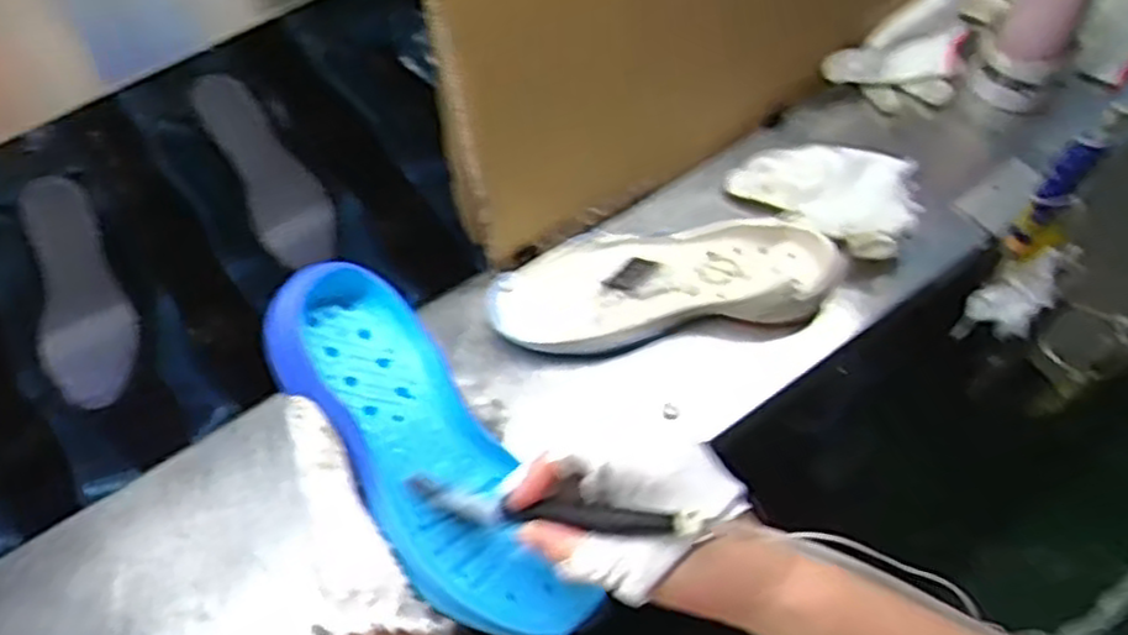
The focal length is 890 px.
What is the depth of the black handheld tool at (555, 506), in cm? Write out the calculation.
Edges: (409, 484), (702, 527)
Real span across the view: about 14.4 cm
Span in the image = sqrt((702 - 409)^2 + (527 - 484)^2) = 296 px
Distance = focal length * real span / span in the image = 890 * 14.4 / 296 = 43.3 cm
